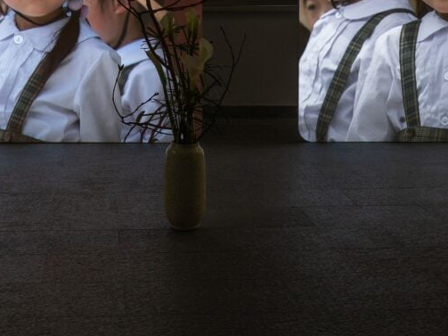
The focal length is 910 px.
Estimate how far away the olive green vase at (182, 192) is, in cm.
340.8
